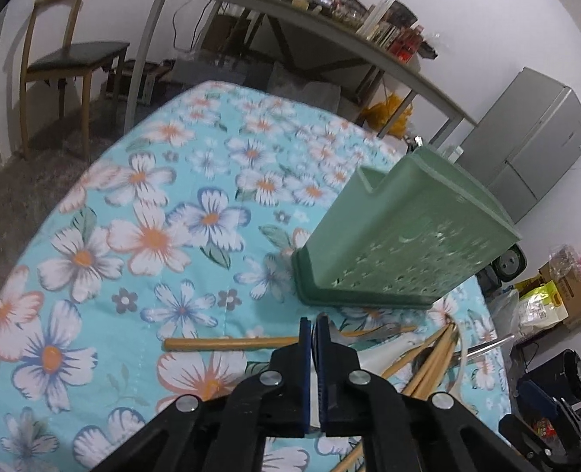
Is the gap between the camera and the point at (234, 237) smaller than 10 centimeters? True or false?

false

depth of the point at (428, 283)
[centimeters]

23.5 centimeters

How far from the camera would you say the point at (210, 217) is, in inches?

9.0 inches

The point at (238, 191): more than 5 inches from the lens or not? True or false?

true

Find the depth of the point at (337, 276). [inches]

7.6 inches

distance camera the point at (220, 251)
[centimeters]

20.8 centimeters

